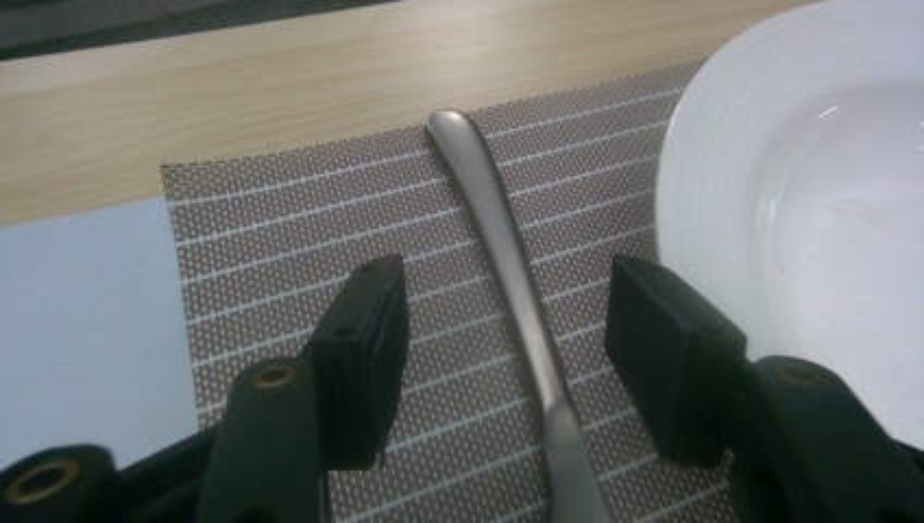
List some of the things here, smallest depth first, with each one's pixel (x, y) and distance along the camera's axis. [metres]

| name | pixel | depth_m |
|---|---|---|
| silver metal knife | [576, 495] | 0.120 |
| light blue paper | [94, 349] | 0.127 |
| brown woven placemat | [264, 242] | 0.144 |
| white plate | [789, 195] | 0.147 |

